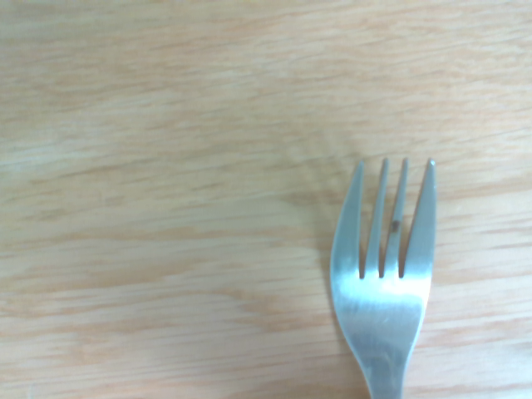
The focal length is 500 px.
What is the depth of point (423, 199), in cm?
14.7
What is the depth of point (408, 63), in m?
0.148
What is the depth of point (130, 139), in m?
0.147
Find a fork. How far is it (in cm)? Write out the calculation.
Position in the image: (379, 309)
Opposite edges: (331, 273), (430, 281)
Size in pixels = sqrt((430 - 331)^2 + (281 - 273)^2) = 99 px
Real size ≈ 2.8 cm
Depth = focal length * real size / size in pixels = 500 * 2.8 / 99 = 14.1 cm
